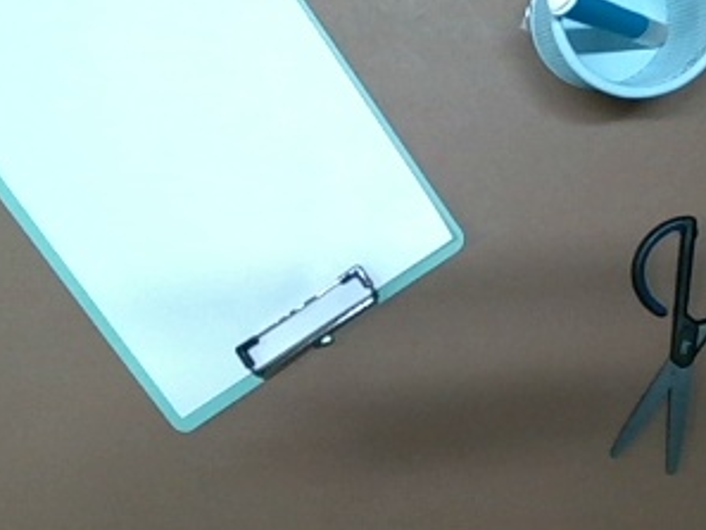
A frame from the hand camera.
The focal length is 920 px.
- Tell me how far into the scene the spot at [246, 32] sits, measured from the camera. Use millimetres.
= 553
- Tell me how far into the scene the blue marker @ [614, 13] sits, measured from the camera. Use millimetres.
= 466
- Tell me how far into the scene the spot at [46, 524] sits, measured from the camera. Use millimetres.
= 613
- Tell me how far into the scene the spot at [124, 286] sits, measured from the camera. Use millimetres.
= 583
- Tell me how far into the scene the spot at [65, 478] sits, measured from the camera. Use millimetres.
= 608
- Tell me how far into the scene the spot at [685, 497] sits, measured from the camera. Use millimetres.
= 576
